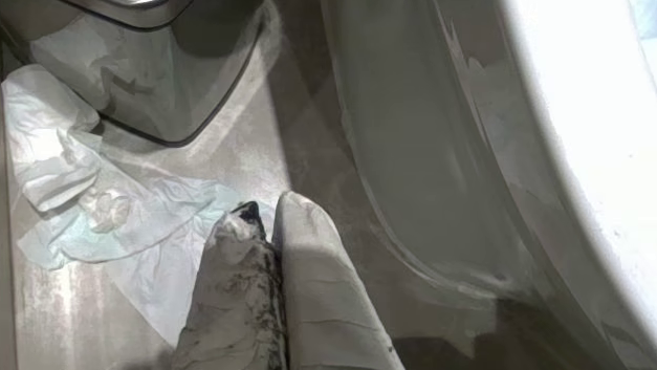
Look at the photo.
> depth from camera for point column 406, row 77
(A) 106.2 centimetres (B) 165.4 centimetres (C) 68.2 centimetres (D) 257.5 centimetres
C
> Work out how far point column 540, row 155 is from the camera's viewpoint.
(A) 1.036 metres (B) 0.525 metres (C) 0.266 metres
C
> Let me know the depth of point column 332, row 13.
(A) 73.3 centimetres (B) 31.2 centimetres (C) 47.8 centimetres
A
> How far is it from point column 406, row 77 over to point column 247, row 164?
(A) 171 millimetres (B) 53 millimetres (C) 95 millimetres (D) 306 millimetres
A
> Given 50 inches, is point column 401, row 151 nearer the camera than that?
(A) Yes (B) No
A
